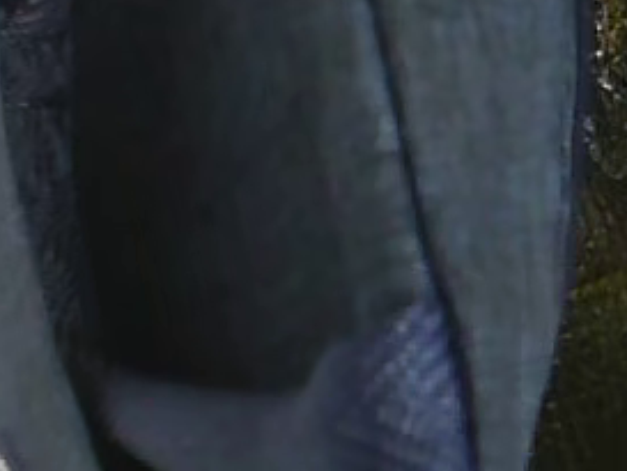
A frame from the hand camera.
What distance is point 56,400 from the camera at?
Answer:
19.0 centimetres from the camera.
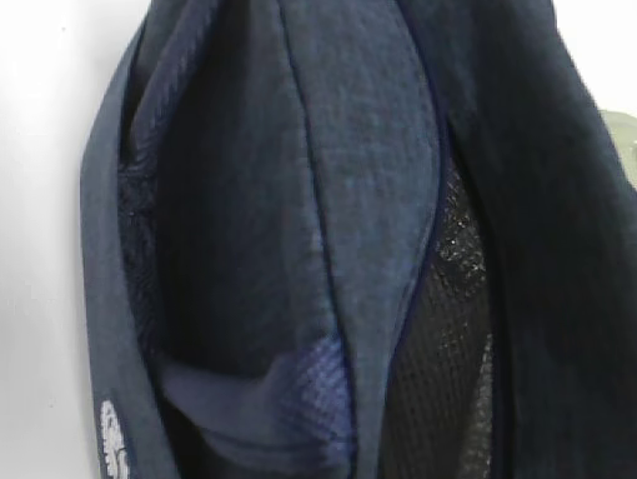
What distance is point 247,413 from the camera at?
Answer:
12.8 centimetres from the camera.
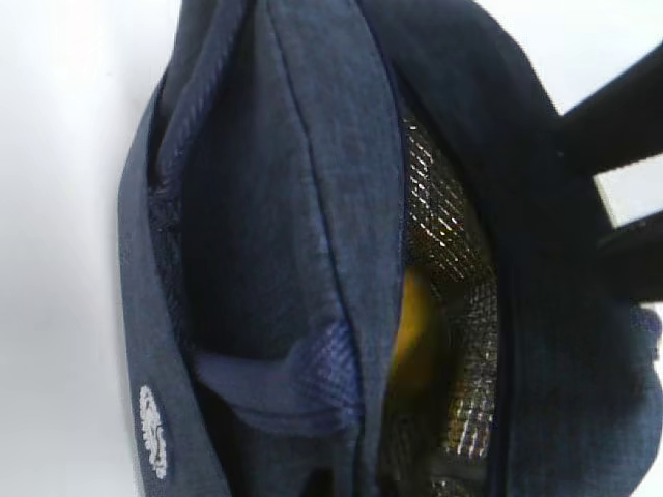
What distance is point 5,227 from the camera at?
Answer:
28.0 centimetres from the camera.
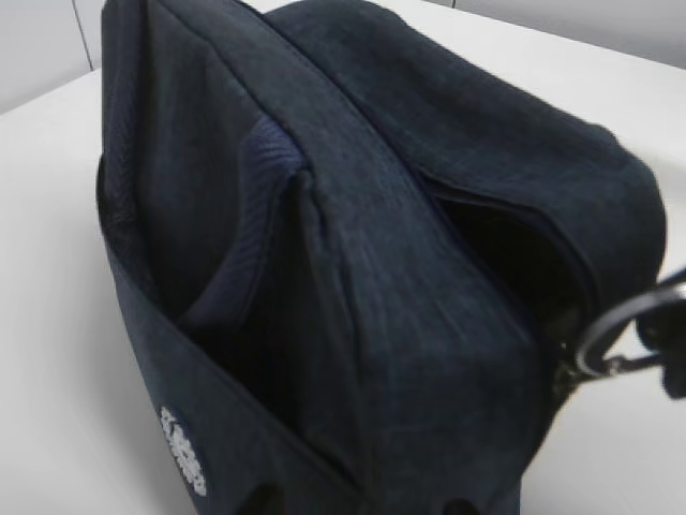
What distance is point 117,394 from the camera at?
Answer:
28.6 centimetres from the camera.
